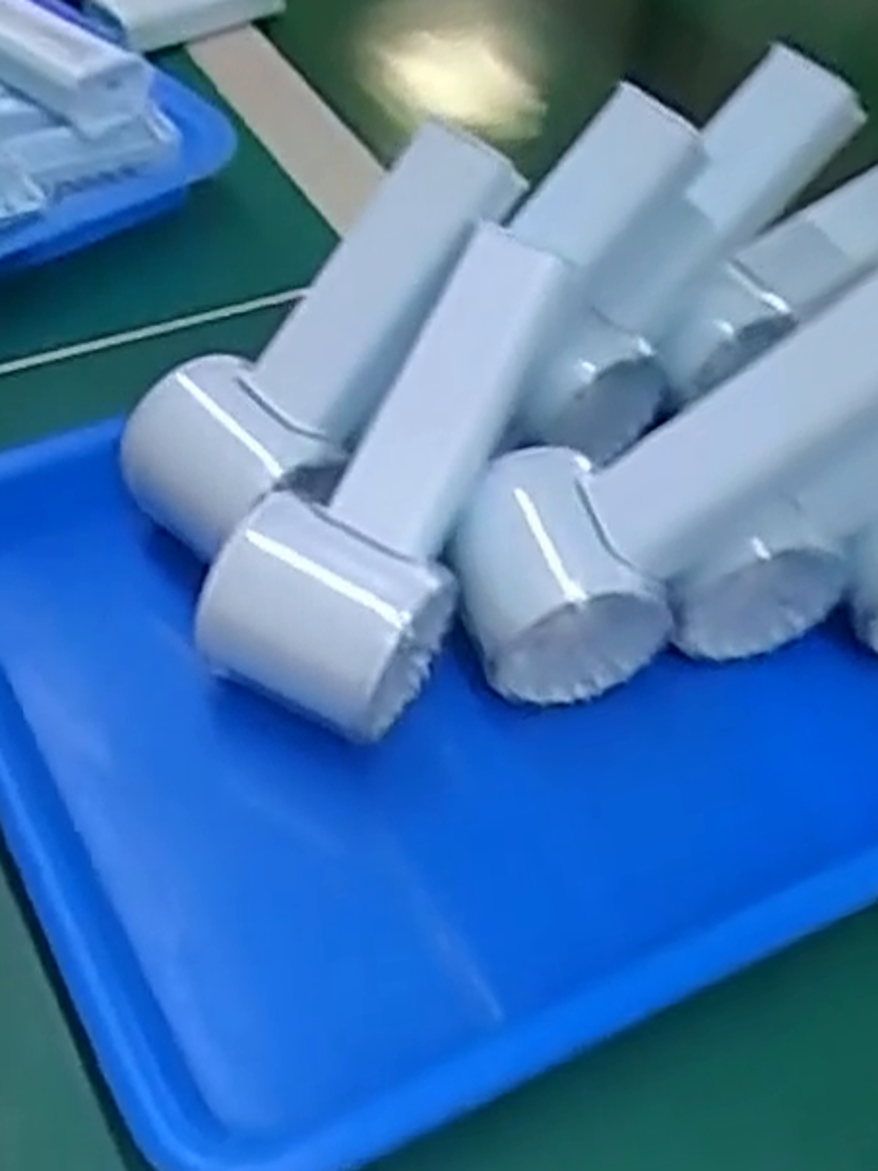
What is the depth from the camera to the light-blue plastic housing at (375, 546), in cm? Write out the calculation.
Edges: (519, 240), (281, 700)
True size parallel to the image plane: about 15.0 cm
Apparent size = sqrt((519 - 281)^2 + (700 - 240)^2) = 518 px
Focal length: about 1360 px
Distance = focal length * true size / apparent size = 1360 * 15.0 / 518 = 39.4 cm
